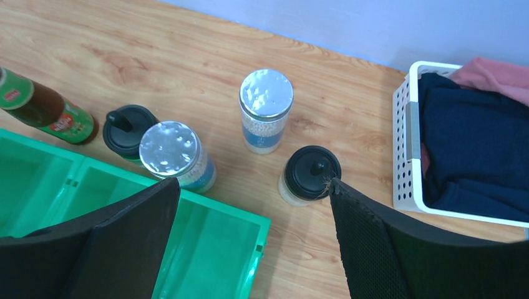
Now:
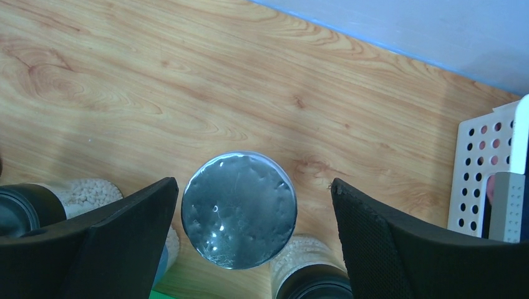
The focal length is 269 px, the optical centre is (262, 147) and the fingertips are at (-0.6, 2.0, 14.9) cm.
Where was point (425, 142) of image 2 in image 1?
[373, 106]
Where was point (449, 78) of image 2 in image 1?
[384, 69]
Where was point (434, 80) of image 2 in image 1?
[374, 70]
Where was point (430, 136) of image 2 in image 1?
[376, 102]
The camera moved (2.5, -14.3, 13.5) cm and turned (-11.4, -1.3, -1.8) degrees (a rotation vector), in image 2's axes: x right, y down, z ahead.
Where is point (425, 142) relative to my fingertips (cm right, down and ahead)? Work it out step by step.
In image 1: (373, 106)
Lens distortion: small
Corrected for the turn = (373, 106) rotated by (11.4, 1.3, 1.8) degrees = (388, 52)
Parallax in y = 52 − 142 = -90 px
Pixels from centre = 52 − 147 = -95 px
Depth = (focal length × move down − pixels from centre × move ahead) / parallax = (269 × (-14.3) − (-95) × 13.5) / (-90) = (-3846.7 − (-1282.5)) / (-90) = -2564.2 / (-90) = 28.5 cm
Right of the camera ≈ 17.4 cm
Down from the camera ≈ -0.6 cm
Offset = (right, down, depth) − fingertips = (17.4, -0.6, 28.5) − (-0.6, 2.0, 14.9) = (18.0, -2.6, 13.6) cm
Between the fingers? no
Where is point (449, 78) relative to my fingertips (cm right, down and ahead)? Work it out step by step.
In image 1: (384, 69)
Lens distortion: small
Corrected for the turn = (384, 69) rotated by (11.4, 1.3, 1.8) degrees = (405, 10)
Parallax in y = 10 − 78 = -68 px
Pixels from centre = 10 − 147 = -137 px
Depth = (focal length × move down − pixels from centre × move ahead) / parallax = (269 × (-14.3) − (-137) × 13.5) / (-68) = (-3846.7 − (-1849.5)) / (-68) = -1997.2 / (-68) = 29.4 cm
Right of the camera ≈ 20.7 cm
Down from the camera ≈ -7.6 cm
Offset = (right, down, depth) − fingertips = (20.7, -7.6, 29.4) − (-0.6, 2.0, 14.9) = (21.3, -9.6, 14.5) cm
Between the fingers? no
